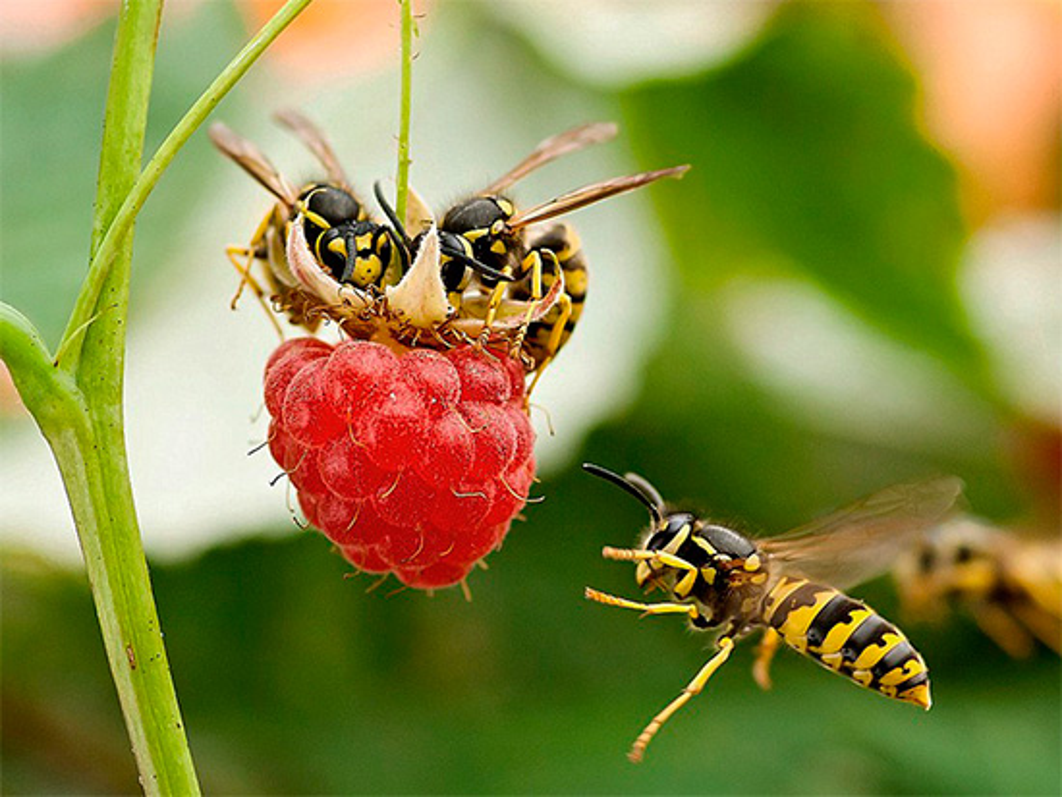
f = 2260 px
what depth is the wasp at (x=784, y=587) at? 10.9 cm.
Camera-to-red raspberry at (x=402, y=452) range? 9.3 cm.
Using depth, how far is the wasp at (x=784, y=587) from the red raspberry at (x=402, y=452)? 2.4 cm.
